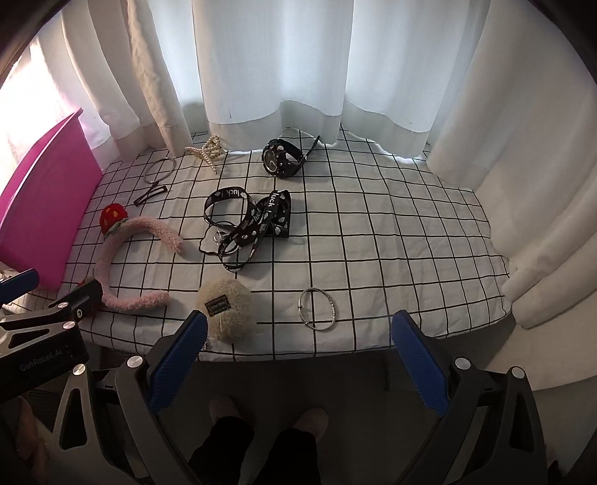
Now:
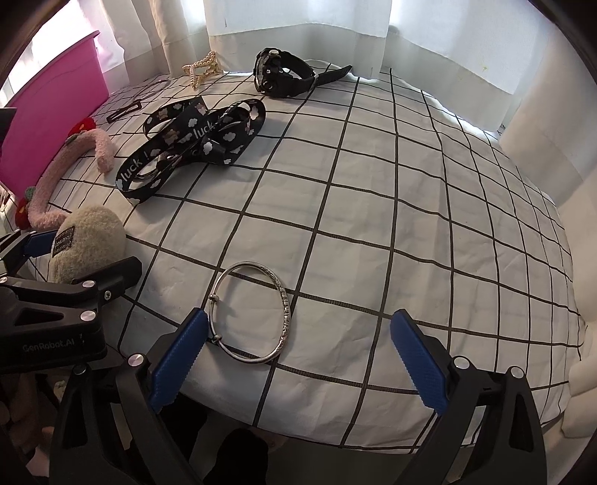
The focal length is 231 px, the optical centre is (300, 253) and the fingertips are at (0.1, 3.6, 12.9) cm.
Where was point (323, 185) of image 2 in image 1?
[339, 237]
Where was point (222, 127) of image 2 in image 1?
[275, 213]
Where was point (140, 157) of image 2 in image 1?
[226, 240]
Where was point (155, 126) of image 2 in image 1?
[205, 211]
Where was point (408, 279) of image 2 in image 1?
[389, 269]
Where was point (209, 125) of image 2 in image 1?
[259, 211]
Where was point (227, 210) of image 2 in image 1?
[301, 262]
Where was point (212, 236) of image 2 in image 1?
[301, 277]
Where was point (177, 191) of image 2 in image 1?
[263, 257]
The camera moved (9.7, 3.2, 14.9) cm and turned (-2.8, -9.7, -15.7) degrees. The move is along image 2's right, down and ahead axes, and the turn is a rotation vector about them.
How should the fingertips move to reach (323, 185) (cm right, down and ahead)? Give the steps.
Same point in image 1: (339, 237)
Lens distortion: small
Corrected for the turn = (339, 237) rotated by (2.8, 9.7, 15.7) degrees = (385, 242)
Disparity in x = 385 - 323 = 62 px
Pixels from centre = 385 - 300 = 85 px
Depth = (focal length * move right - pixels from centre * move ahead) / disparity = (231 * 9.7 - 85 * 14.9) / 62 = (2240.7 - 1266.5) / 62 = 974.2 / 62 = 15.7 cm
Right of the camera ≈ 1.6 cm
Down from the camera ≈ -4.8 cm
Offset = (right, down, depth) - fingertips = (1.6, -4.8, 15.7) - (0.1, 3.6, 12.9) = (1.5, -8.4, 2.8) cm
Would the fingertips close on that exact spot? no
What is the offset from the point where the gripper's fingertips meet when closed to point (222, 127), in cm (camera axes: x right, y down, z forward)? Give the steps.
Same point in image 1: (275, 213)
Lens distortion: too large to triangulate
Depth by eye ≈ 15.4 cm
Right of the camera ≈ -6.1 cm
Down from the camera ≈ -9.9 cm
Offset = (right, down, depth) - fingertips = (-6.1, -9.9, 15.4) - (0.1, 3.6, 12.9) = (-6.2, -13.5, 2.5) cm
Would the fingertips close on that exact spot? no
